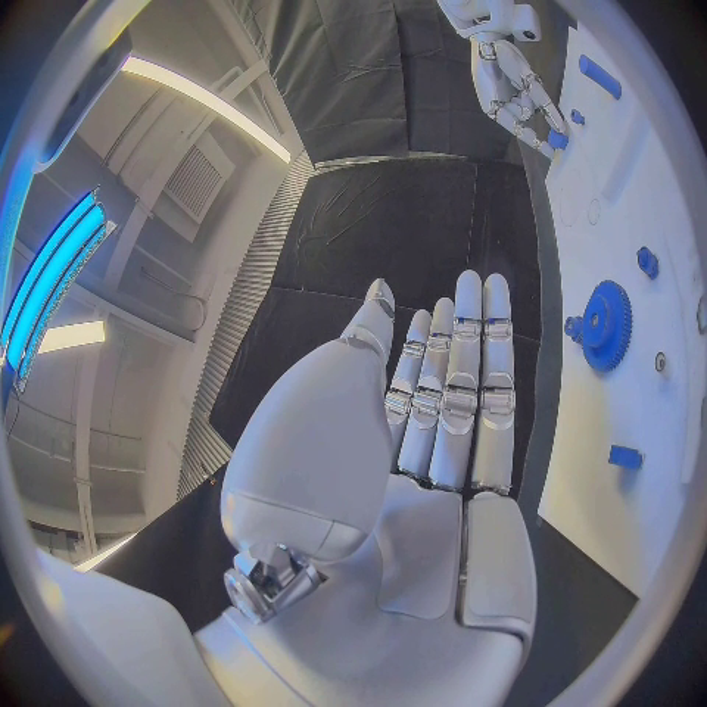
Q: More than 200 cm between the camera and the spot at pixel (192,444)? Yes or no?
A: no
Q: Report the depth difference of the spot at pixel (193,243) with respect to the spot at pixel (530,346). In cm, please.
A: The spot at pixel (193,243) sits 90.6 cm further back.
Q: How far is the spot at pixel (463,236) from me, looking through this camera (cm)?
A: It's about 69.0 cm away.
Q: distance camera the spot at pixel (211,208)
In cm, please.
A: Around 145.8 cm.
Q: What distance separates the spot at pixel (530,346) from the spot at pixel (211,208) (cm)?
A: Looks like 252.2 cm.
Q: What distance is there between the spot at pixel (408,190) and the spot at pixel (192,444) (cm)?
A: Straight line: 181.5 cm.
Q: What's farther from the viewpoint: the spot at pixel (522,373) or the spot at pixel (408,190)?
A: The farther one is the spot at pixel (408,190).
